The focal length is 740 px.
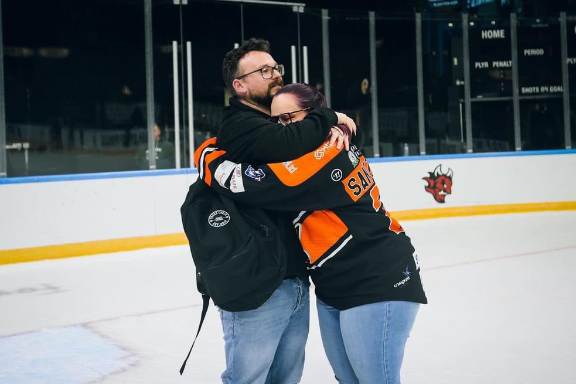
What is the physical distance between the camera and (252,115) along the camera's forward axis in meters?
1.56

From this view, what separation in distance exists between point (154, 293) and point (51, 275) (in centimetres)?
121

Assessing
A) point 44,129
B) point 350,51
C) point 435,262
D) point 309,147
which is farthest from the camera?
point 350,51

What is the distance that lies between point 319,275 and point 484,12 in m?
10.1

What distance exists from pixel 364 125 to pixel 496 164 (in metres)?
1.58

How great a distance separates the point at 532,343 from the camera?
3.11 metres

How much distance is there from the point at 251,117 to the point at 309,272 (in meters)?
0.36

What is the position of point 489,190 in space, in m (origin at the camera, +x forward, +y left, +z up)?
(8.45, -2.29, 0.01)

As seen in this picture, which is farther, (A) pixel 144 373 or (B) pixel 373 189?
(A) pixel 144 373

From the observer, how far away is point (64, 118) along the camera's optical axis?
273 inches

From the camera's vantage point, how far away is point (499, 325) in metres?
3.44

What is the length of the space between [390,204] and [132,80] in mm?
3024

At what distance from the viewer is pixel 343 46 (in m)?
8.27

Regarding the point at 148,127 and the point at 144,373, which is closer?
the point at 144,373

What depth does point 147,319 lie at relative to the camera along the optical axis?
12.3ft

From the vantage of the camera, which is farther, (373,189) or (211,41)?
(211,41)

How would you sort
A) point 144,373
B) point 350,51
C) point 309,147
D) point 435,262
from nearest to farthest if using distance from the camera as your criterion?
point 309,147 < point 144,373 < point 435,262 < point 350,51

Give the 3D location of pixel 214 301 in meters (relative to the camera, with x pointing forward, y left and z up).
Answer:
(1.55, 0.15, -0.23)

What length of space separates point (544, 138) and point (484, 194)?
1.29 m

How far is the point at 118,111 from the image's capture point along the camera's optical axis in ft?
24.1

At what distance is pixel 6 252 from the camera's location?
5747 mm

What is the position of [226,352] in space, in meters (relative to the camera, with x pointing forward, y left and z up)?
(1.61, 0.13, -0.35)

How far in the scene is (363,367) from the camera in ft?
5.08
